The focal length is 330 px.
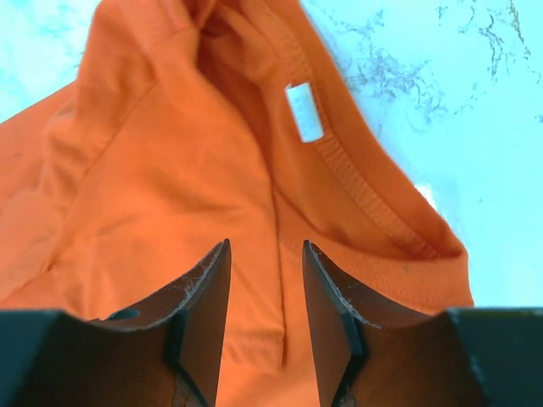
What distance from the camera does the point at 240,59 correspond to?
175 millimetres

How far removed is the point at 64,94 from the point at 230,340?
0.191 metres

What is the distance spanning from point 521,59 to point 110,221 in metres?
0.237

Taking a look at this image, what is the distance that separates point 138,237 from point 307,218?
0.112 meters

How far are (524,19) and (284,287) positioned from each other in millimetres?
169

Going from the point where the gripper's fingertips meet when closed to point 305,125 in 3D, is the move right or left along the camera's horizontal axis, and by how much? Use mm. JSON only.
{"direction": "right", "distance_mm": 19}

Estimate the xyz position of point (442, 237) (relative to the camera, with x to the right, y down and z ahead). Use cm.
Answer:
(8.0, 1.5, 15.3)

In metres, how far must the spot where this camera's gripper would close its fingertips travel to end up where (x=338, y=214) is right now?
0.047

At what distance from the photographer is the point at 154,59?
165mm

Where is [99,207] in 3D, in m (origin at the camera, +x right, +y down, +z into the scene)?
(-0.108, 0.002, 0.209)

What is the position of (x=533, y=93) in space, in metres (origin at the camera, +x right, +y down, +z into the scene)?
(0.116, -0.049, 0.144)

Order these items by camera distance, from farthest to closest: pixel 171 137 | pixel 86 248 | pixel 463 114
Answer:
1. pixel 86 248
2. pixel 171 137
3. pixel 463 114

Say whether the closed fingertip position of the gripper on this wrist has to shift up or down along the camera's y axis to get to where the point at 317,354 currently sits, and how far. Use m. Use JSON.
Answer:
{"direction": "down", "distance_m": 0.028}

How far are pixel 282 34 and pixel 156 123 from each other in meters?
0.087

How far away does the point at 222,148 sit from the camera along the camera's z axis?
7.20 inches

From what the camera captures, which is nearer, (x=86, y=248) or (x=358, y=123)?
(x=358, y=123)

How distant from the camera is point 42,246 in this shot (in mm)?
227

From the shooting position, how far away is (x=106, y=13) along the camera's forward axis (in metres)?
0.158

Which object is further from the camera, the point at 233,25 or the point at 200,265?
the point at 233,25

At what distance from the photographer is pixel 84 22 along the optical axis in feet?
0.673

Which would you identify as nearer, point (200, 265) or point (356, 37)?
point (200, 265)

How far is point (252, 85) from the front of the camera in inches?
6.96

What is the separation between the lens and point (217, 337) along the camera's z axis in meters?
0.111

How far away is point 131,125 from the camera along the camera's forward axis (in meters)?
0.194

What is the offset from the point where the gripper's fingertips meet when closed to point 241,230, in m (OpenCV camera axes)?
(-0.014, -0.006, 0.039)

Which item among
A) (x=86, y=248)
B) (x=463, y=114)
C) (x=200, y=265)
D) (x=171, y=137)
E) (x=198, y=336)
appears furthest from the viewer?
(x=86, y=248)

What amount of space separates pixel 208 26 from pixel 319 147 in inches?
3.44
